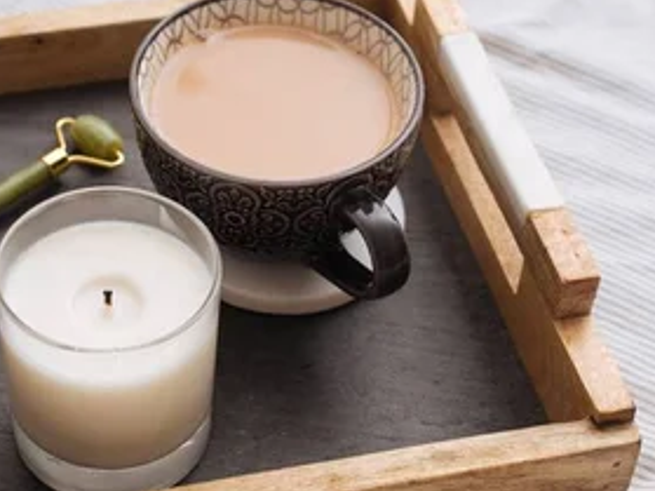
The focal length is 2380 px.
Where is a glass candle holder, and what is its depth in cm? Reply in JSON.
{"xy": [109, 339], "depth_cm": 83.6}
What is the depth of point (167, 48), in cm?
93.5
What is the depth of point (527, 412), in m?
0.90
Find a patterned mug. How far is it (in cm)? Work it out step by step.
Pixel: (292, 200)
Edge pixels: (198, 1), (386, 294)
Size in pixels = √((386 − 198)² + (294 − 1)²) = 348 px
Real size ≈ 13.0 cm
Depth = focal length × real size / size in pixels = 2380 × 13.0 / 348 = 88.9 cm
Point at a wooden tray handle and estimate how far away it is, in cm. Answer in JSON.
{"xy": [498, 146], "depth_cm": 91.9}
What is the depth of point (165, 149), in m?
0.89
